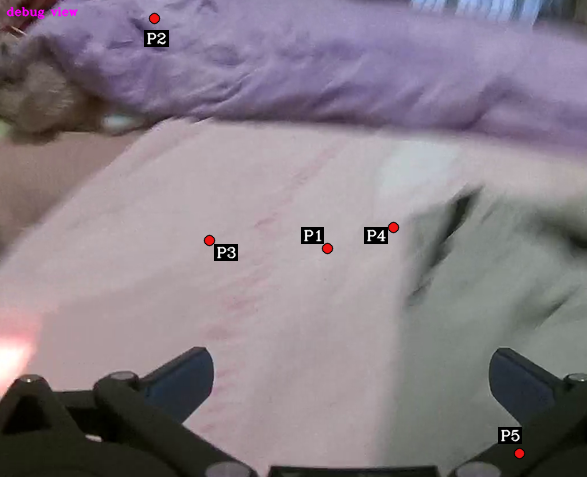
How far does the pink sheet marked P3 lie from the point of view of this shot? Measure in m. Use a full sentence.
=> The depth of the pink sheet marked P3 is 0.398 metres.
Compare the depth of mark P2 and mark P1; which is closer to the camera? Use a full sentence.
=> Of mark P2 and mark P1, the camera is closer to mark P1.
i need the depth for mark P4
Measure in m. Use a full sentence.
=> Mark P4 sits 0.398 metres from the camera.
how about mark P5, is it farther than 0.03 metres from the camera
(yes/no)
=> yes
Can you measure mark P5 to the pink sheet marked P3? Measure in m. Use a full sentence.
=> The Euclidean distance from mark P5 to the pink sheet marked P3 measures 0.361 metres.
